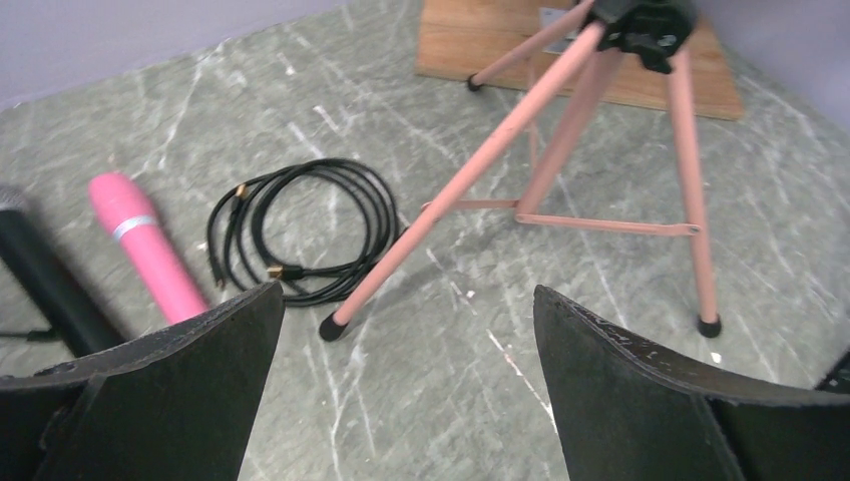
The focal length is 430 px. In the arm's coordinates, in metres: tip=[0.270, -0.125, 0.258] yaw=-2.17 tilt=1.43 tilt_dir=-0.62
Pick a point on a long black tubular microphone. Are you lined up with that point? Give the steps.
Long black tubular microphone: at (78, 320)
Going straight down, the gripper lands at: (390, 414)
Gap right in the picture ≈ -0.251 m
Gap up in the picture ≈ 0.057 m
Picture right, in the arm's axes = (cos(yaw), sin(yaw)) = (cos(-2.17), sin(-2.17)) = (-0.564, -0.826)
Picture up, in the arm's axes = (-sin(yaw), cos(yaw)) = (0.826, -0.564)
Move = gap right × picture right + gap up × picture up = -0.251 × (-0.564, -0.826) + 0.057 × (0.826, -0.564) = (0.189, 0.175) m
Goal = tip + move = (0.270, -0.125) + (0.189, 0.175) = (0.459, 0.050) m
Length of the move = √(0.189² + 0.175²) = 0.258 m
Lined up (within 0.02 m)? 0.258 ≥ 0.02, so no
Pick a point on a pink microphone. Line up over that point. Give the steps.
Pink microphone: at (122, 205)
Going straight down, the gripper lands at: (390, 414)
Gap right in the picture ≈ -0.247 m
Gap up in the picture ≈ 0.161 m
Picture right, in the arm's axes = (cos(yaw), sin(yaw)) = (cos(-2.17), sin(-2.17)) = (-0.564, -0.826)
Picture up, in the arm's axes = (-sin(yaw), cos(yaw)) = (0.826, -0.564)
Move = gap right × picture right + gap up × picture up = -0.247 × (-0.564, -0.826) + 0.161 × (0.826, -0.564) = (0.272, 0.113) m
Goal = tip + move = (0.270, -0.125) + (0.272, 0.113) = (0.542, -0.012) m
Length of the move = √(0.272² + 0.113²) = 0.295 m
Lined up before moving (within 0.02 m)? 0.295 ≥ 0.02, so no
